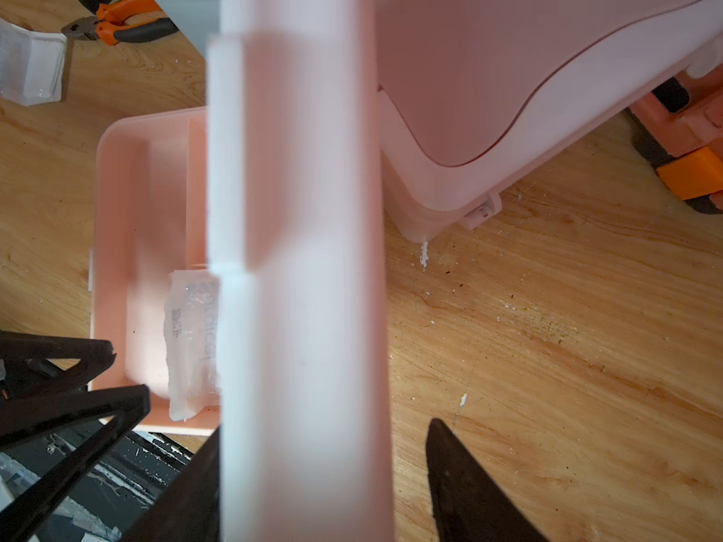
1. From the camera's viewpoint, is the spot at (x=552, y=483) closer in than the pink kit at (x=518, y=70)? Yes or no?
no
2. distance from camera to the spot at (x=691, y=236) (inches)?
roughly 11.9 inches
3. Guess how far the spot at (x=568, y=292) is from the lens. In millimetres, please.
roughly 308 millimetres
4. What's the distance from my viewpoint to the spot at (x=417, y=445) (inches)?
roughly 12.3 inches
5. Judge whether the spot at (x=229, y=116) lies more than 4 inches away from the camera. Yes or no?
no
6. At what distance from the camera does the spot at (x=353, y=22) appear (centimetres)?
roughly 6.1 centimetres
